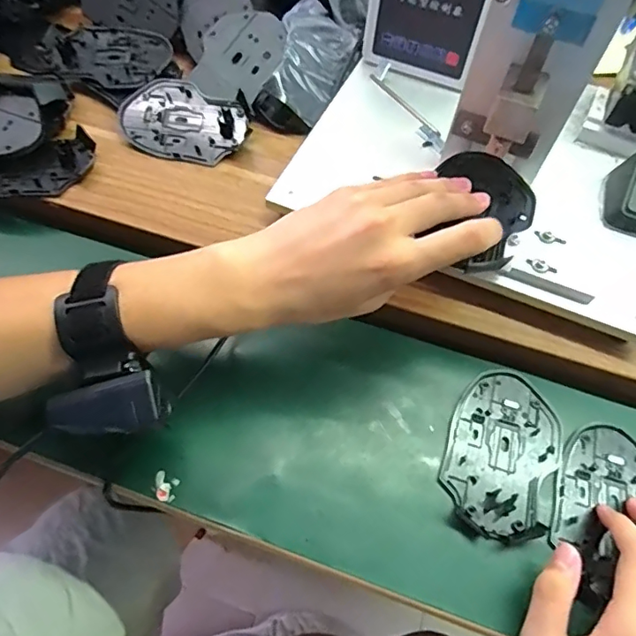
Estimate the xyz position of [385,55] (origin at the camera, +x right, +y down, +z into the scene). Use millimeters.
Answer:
(64, -250, 484)

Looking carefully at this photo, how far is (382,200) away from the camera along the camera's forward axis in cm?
29.3

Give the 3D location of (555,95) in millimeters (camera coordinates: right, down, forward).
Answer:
(149, -139, 319)

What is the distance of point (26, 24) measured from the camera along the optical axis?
20.06 inches

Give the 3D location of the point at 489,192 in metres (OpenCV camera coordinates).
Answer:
(0.118, -0.086, 0.349)

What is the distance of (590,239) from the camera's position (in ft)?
1.28

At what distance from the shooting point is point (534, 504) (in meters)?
0.34

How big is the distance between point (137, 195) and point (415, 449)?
0.30 metres

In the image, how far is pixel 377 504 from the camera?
34.0cm

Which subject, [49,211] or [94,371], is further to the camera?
[49,211]

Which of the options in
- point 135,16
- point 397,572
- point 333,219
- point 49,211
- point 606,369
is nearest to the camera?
point 333,219

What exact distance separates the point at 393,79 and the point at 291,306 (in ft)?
0.98

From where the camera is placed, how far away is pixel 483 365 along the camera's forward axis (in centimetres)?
38.6

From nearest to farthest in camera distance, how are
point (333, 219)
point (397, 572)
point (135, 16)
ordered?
point (333, 219)
point (397, 572)
point (135, 16)

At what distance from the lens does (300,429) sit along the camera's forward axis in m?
0.36

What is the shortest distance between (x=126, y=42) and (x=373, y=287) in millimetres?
386

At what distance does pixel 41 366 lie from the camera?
0.30m

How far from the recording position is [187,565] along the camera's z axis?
973mm

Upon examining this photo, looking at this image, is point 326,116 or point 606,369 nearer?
point 606,369

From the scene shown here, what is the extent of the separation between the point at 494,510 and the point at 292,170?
11.55 inches

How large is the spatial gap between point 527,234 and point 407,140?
0.14 meters

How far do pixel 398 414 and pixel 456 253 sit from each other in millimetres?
142

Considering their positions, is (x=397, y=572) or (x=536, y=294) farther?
(x=536, y=294)
